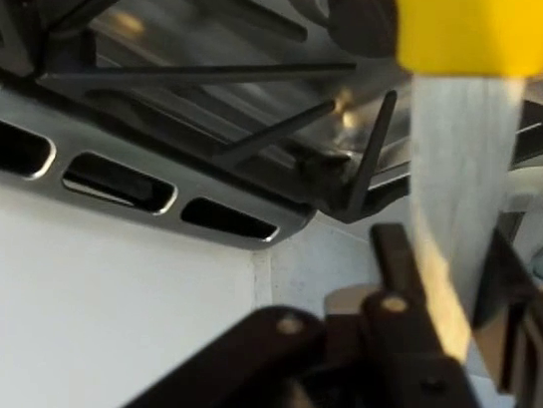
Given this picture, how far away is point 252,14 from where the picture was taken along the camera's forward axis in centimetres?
34.8

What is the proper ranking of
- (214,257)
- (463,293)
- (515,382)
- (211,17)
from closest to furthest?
(515,382) → (463,293) → (211,17) → (214,257)

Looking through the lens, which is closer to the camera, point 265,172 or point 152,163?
point 152,163

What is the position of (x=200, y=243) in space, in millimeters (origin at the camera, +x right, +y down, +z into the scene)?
(-53, 30, 550)

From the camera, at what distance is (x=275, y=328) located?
0.12 m

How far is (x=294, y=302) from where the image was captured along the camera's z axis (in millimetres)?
606

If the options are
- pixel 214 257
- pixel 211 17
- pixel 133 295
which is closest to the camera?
pixel 211 17

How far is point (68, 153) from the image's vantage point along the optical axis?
0.41 meters

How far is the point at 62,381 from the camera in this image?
43.4 centimetres

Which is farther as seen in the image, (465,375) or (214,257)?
(214,257)

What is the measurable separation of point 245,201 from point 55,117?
150 mm

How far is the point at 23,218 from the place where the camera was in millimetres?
436

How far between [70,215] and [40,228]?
0.91 inches

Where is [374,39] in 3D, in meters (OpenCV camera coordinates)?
(0.054, -0.086, 0.380)

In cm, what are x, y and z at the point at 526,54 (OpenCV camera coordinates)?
(4.4, -2.6, 12.4)

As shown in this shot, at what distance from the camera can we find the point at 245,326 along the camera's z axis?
119 millimetres

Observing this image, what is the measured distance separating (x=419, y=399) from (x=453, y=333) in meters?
0.06

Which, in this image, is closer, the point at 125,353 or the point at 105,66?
the point at 105,66

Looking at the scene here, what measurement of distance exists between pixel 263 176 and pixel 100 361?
0.16 meters

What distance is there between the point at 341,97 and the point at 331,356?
34.1 cm

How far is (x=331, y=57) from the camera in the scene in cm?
40.4

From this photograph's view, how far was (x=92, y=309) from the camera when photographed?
1.512 ft

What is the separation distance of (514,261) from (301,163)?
397mm
